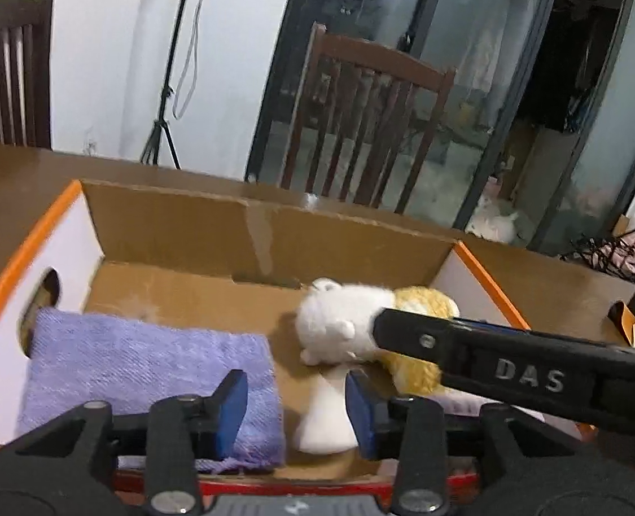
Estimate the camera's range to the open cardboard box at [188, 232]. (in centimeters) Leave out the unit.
32.1
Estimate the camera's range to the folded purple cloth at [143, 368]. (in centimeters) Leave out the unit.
19.5
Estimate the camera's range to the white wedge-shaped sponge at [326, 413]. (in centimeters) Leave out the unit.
23.0
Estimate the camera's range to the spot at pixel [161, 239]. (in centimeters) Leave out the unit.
31.9
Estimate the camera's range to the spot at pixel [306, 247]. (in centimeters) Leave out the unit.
34.8
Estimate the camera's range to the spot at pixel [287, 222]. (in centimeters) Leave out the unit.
33.4
